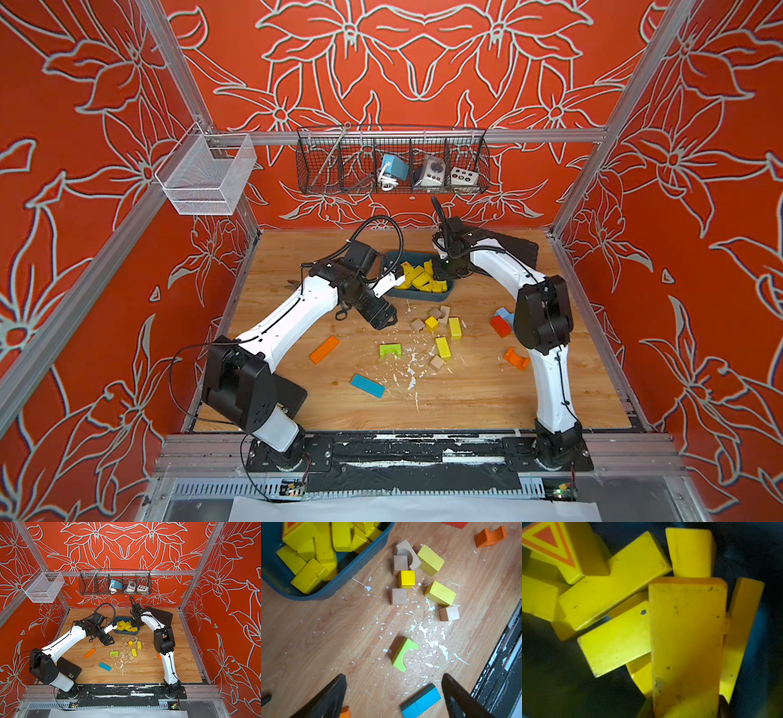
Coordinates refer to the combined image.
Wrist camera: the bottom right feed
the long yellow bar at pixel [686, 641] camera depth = 7.2 centimeters
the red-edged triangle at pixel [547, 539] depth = 12.0 centimeters
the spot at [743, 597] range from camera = 10.9 centimeters
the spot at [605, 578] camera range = 14.2 centimeters
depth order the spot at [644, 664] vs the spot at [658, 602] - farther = the spot at [644, 664]
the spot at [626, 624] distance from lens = 12.9 centimeters
